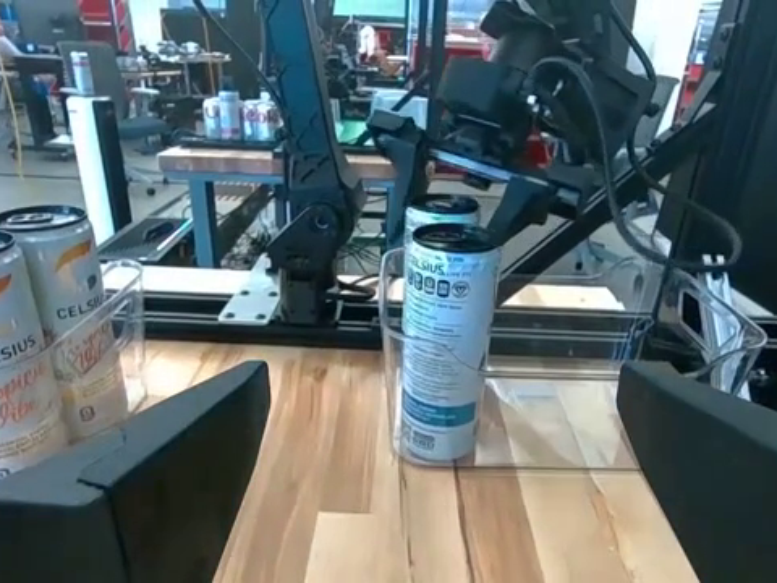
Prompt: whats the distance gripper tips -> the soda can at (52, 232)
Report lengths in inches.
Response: 12.1

